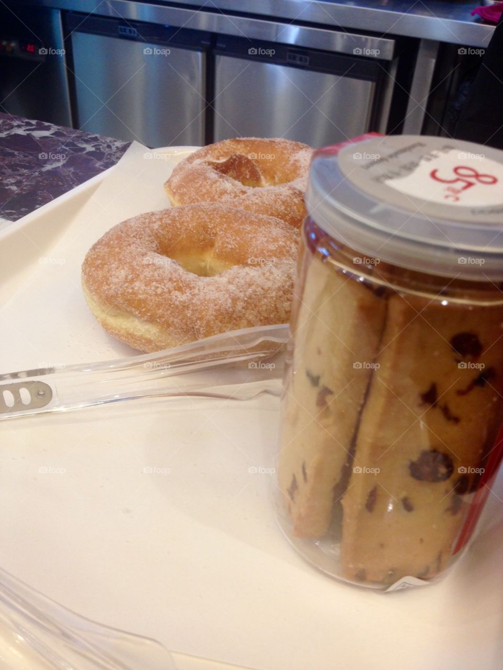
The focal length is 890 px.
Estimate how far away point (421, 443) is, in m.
0.272
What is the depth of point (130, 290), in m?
0.423
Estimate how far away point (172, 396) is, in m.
0.396
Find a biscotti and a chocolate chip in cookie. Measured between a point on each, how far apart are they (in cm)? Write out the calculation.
Biscotti: at (327, 391), depth ≈ 28.2 cm
Chocolate chip in cookie: at (432, 466), depth ≈ 27.6 cm
Gap in the image plane ≈ 3.9 cm
Depth gap = 28.2 − 27.6 = 0.6 cm
Total distance = √(gap in the image plane² + depth gap²) = √(3.9² + 0.6²) = 3.9 cm
